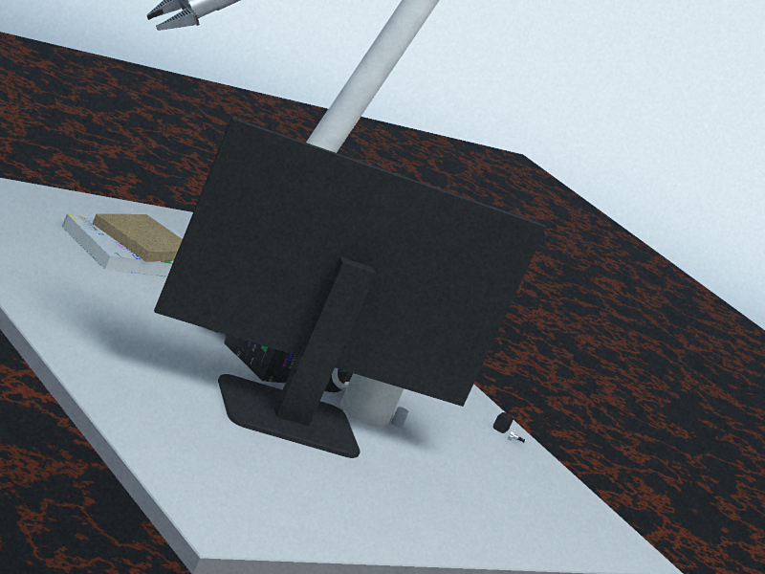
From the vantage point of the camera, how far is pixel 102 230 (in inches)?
131.66

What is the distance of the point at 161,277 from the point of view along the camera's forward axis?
3.329m

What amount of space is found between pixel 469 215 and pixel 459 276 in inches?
3.98

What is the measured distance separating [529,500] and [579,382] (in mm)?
3635

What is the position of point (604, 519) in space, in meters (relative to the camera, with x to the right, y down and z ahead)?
(0.365, 0.382, 3.128)

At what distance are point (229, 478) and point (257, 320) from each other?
0.303 m

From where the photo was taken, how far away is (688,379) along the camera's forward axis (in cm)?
725.3

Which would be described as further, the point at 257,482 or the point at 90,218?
the point at 90,218

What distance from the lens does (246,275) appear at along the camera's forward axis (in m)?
2.868

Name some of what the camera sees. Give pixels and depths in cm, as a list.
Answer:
- monitor [341, 279]: 287.3 cm
- box [141, 235]: 334.0 cm

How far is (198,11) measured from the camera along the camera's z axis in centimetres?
346.9

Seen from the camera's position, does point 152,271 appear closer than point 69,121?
Yes

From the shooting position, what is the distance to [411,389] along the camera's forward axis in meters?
3.000

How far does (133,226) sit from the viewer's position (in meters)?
3.371

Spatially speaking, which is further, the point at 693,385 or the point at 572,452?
the point at 693,385

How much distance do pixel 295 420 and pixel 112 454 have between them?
39.7 centimetres

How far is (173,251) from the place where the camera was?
3337mm

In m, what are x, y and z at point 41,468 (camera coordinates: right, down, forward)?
(-0.795, 0.423, 4.449)
